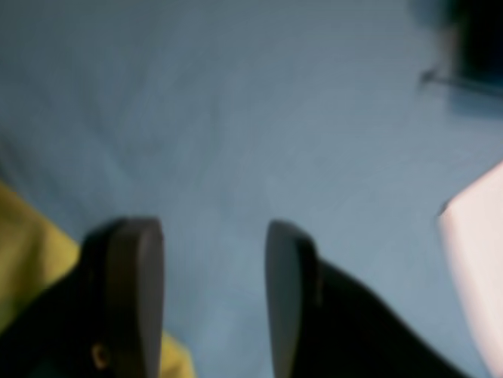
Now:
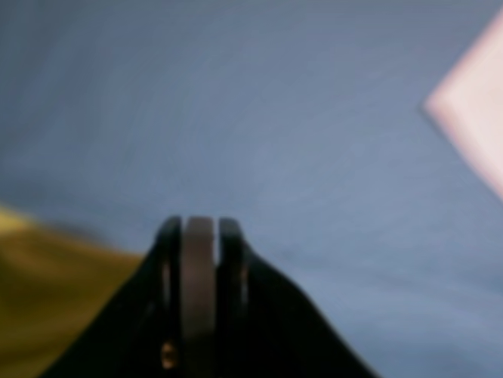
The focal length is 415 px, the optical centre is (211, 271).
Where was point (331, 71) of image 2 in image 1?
[380, 170]
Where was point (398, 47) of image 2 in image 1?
[431, 164]
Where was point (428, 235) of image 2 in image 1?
[410, 307]
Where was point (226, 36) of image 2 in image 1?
[315, 126]
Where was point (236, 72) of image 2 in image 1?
[315, 155]
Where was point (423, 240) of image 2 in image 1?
[405, 310]
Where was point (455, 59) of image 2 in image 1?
[467, 182]
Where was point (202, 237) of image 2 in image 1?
moved
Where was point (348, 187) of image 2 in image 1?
[366, 259]
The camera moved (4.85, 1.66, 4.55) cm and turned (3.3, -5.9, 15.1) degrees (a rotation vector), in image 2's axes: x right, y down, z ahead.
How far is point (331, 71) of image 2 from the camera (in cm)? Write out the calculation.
In image 1: (380, 170)
Lens distortion: small
Without the rotation = (380, 170) rotated by (-3.3, 5.9, -15.1) degrees = (398, 144)
Parallax in y = 144 − 71 = 73 px
Pixels from centre = 144 − 271 = -127 px
Depth = (focal length × move down − pixels from centre × move ahead) ÷ parallax = (415 × 1.66 − (-127) × 4.55) ÷ 73 = (688.9 − (-577.85)) ÷ 73 = 1266.75 ÷ 73 = 17.4 cm
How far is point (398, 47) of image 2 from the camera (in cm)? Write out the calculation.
In image 1: (431, 164)
Lens distortion: small
Without the rotation = (431, 164) rotated by (-3.3, 5.9, -15.1) degrees = (449, 122)
Parallax in y = 122 − 47 = 75 px
Pixels from centre = 122 − 271 = -149 px
Depth = (focal length × move down − pixels from centre × move ahead) ÷ parallax = (415 × 1.66 − (-149) × 4.55) ÷ 75 = (688.9 − (-677.95)) ÷ 75 = 1366.85 ÷ 75 = 18.2 cm
